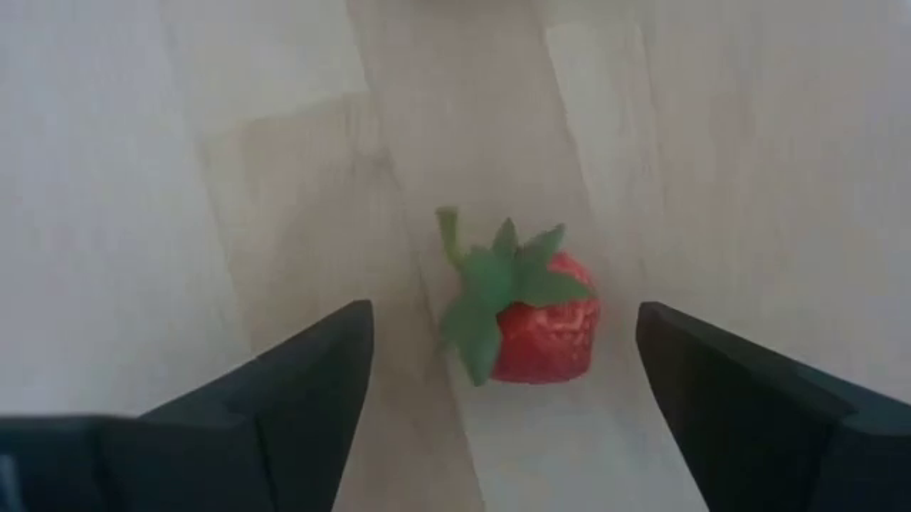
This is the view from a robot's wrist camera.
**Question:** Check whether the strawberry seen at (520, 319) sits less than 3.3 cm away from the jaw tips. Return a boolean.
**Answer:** true

